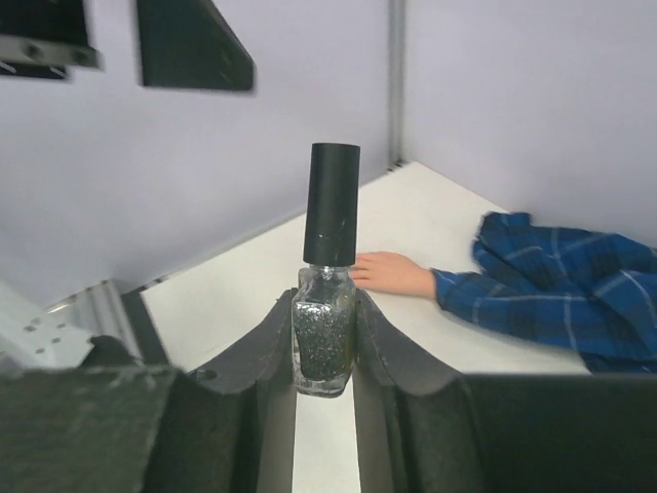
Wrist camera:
(1) Please state how far the small bottle near (324, 300) has to travel left/right, up/down and forward/back, in directions relative to the camera, to get to the black brush cap near (330, 245). Give it in cm.
Solution: 0.1 centimetres to the right, 1.5 centimetres up, 0.6 centimetres forward
(2) Is the black brush cap near (330, 245) narrow enough to fit between gripper fingers opened all the way to 3 centimetres?
Solution: yes
